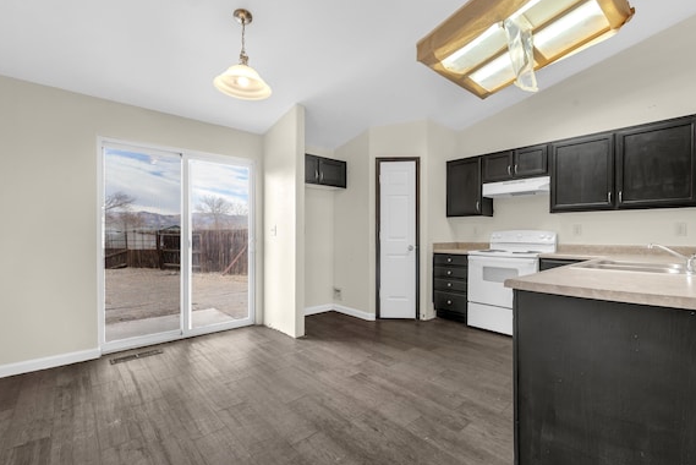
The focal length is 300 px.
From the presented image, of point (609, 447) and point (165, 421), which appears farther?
point (165, 421)

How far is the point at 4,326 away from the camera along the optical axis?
2.71m

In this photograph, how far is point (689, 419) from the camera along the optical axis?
3.38 ft

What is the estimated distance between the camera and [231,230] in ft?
13.3

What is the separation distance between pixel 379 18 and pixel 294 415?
301 centimetres

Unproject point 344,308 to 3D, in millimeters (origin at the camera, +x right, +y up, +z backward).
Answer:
(-48, -1176, -4706)

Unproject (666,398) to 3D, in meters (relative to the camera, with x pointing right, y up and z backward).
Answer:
(1.15, -0.60, -1.07)

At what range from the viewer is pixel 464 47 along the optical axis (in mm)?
2399

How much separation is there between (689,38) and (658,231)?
1.87 m

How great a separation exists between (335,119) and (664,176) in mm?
3501

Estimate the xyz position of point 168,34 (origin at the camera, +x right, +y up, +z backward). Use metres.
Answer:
(-1.40, 1.54, -2.41)

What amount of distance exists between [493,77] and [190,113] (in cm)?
326

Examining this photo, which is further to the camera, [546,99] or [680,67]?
[546,99]

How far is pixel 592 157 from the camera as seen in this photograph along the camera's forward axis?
318 centimetres

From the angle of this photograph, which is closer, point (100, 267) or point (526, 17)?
point (526, 17)

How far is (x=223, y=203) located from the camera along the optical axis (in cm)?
397

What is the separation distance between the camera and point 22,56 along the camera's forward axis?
2.52m

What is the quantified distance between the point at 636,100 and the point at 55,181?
5822mm

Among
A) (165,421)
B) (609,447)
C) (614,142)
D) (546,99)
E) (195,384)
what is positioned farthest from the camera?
(546,99)

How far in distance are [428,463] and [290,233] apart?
8.52 ft

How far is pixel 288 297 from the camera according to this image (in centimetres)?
369

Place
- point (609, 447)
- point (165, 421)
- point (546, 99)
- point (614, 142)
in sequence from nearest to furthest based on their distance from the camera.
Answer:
1. point (609, 447)
2. point (165, 421)
3. point (614, 142)
4. point (546, 99)

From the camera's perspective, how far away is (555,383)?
1.30 m
